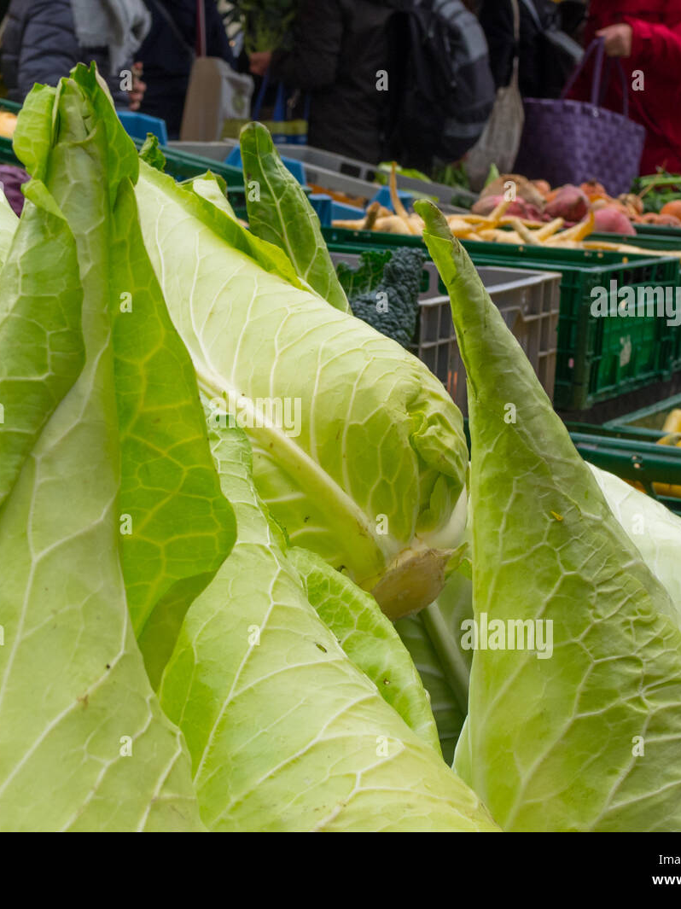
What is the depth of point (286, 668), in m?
0.576
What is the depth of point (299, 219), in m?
1.202
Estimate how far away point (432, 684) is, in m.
0.925
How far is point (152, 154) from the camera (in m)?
1.153
